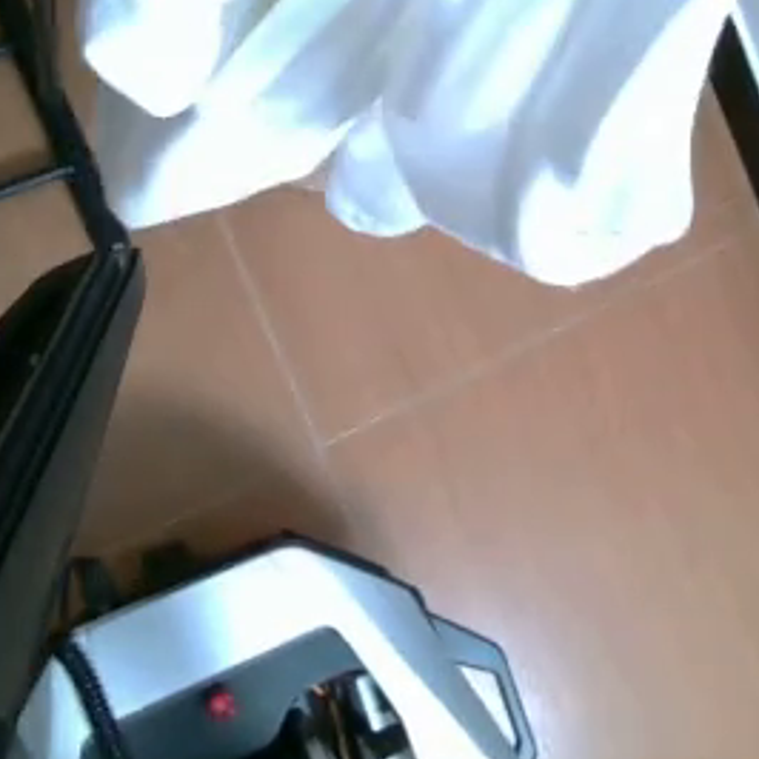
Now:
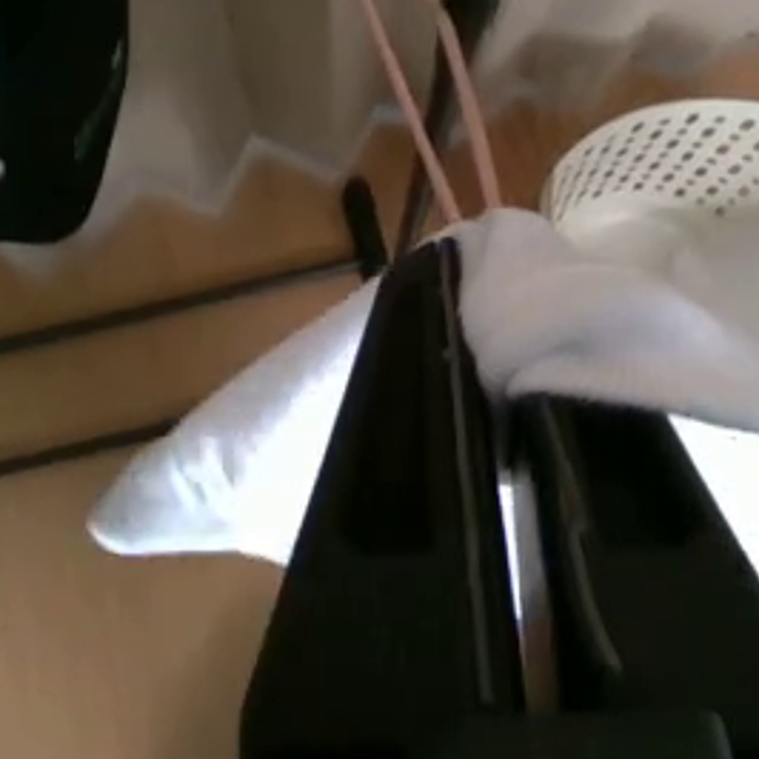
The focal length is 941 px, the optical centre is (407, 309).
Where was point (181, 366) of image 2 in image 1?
out of view
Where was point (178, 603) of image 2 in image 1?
out of view
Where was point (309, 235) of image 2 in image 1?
out of view
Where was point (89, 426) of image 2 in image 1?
out of view
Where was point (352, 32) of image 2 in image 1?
out of view
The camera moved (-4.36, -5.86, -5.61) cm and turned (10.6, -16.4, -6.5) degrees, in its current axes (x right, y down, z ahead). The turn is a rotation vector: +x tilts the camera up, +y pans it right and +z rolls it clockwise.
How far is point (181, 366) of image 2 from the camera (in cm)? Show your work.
Same point in image 1: out of view, so can't triangulate
Estimated depth ≈ 129.0 cm
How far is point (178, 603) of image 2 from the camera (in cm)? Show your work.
Same point in image 1: out of view, so can't triangulate
Estimated depth ≈ 122.8 cm
